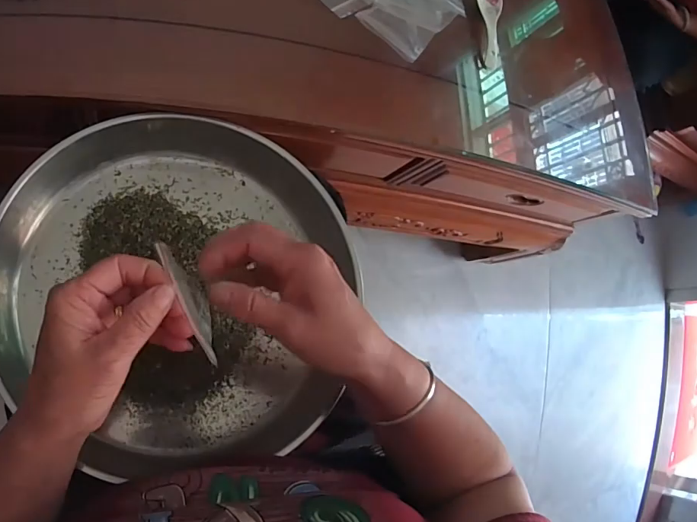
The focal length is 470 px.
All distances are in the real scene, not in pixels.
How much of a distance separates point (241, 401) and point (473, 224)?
54.5 centimetres

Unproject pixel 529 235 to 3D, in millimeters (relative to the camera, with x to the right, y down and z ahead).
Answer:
(356, -47, 863)

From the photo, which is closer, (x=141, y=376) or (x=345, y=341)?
(x=345, y=341)

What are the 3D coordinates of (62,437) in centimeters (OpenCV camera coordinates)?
(-15.0, 9.9, 20.6)

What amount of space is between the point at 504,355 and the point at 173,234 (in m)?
1.004

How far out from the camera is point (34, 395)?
7.83 inches

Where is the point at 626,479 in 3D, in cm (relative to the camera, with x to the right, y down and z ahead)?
(115.3, 81.9, 145.4)

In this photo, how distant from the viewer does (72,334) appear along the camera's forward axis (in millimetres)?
206

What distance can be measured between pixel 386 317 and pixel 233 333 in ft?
2.228

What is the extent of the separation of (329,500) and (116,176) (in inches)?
13.56

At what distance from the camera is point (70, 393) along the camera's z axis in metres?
0.201

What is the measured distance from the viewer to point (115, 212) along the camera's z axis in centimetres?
39.1

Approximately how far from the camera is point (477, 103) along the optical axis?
11.566 ft

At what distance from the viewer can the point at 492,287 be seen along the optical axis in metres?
1.164

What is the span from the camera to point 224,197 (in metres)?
0.440

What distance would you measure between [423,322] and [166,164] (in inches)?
30.37

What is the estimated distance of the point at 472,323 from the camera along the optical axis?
3.721ft

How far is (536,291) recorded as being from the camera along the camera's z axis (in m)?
1.253

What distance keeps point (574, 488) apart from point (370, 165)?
1.293 meters
